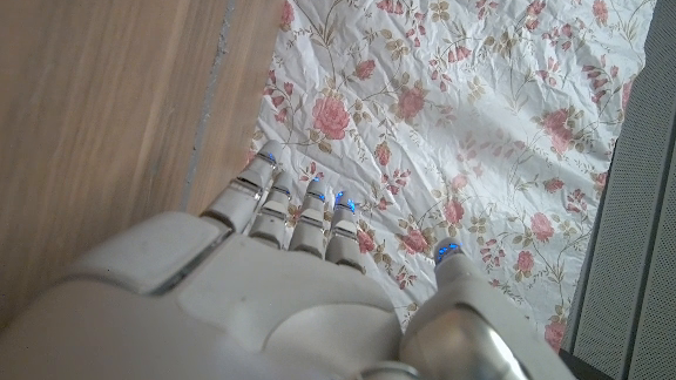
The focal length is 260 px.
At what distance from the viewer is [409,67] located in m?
0.554

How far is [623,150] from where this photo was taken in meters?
1.203

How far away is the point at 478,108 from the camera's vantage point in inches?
22.95

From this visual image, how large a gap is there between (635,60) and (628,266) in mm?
916

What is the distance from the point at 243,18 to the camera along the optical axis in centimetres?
30.1

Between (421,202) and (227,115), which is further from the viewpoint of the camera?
(421,202)

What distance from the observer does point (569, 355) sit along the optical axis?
123.2 centimetres

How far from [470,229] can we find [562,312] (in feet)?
1.077

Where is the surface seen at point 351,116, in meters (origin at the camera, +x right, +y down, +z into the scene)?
(0.027, -0.142, 0.551)

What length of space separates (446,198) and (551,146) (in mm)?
285

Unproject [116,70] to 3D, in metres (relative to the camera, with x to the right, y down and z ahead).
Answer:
(-0.115, -0.057, 0.134)

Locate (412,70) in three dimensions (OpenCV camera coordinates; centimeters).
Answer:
(15.6, -23.1, 55.5)

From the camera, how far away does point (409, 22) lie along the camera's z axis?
0.548 m

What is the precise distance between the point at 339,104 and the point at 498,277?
51.4cm

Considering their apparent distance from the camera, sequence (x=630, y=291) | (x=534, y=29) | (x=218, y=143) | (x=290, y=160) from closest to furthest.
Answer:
(x=218, y=143) → (x=290, y=160) → (x=534, y=29) → (x=630, y=291)

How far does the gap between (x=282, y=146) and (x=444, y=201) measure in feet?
1.195

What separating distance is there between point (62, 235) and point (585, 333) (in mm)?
1725

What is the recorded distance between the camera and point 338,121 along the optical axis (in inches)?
21.44

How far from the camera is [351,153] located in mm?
549

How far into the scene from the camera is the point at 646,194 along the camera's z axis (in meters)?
1.122

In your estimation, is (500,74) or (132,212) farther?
(500,74)

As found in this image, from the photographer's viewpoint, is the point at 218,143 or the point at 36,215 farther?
the point at 218,143

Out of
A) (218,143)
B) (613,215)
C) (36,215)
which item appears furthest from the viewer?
(613,215)
